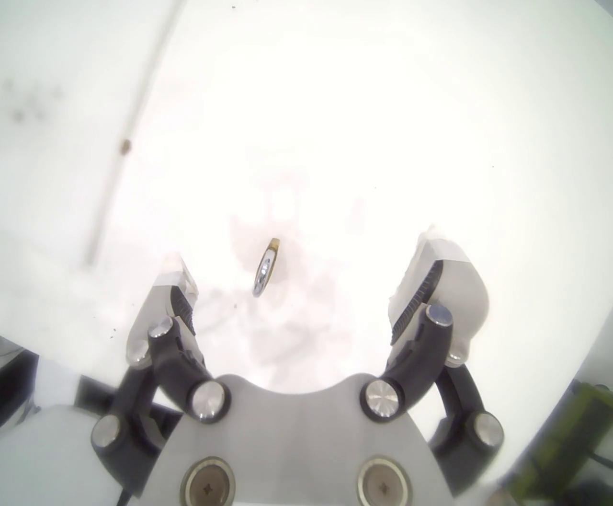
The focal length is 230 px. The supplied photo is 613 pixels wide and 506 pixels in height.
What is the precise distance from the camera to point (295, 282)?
0.746ft

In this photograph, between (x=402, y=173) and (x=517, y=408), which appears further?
(x=517, y=408)

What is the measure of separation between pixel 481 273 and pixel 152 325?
0.286 meters

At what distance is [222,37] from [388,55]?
14.6 cm

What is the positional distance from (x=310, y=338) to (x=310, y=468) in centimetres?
19.7

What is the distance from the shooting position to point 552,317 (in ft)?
0.810

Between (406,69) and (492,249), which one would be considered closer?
(406,69)

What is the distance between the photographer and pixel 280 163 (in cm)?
20.8

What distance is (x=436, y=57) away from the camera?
0.197m

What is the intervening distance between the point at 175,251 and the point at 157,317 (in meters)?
0.145

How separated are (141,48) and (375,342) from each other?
1.155ft

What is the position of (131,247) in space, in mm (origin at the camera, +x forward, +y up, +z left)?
(213, -1, 160)

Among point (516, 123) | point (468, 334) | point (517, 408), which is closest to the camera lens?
point (468, 334)

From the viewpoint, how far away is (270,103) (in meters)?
0.199

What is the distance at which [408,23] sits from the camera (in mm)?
192

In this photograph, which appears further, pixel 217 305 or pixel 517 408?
pixel 517 408

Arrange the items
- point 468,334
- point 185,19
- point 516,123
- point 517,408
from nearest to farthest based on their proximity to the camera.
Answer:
point 468,334 → point 185,19 → point 516,123 → point 517,408

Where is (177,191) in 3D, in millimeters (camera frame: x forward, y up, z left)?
(207, 49, 112)

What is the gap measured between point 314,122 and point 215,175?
0.330 feet

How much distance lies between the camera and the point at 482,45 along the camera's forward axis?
196 millimetres

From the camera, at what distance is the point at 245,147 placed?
204 millimetres

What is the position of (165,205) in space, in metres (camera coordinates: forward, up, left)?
(0.208, 0.037, 0.124)

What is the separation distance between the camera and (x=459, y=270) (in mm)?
87
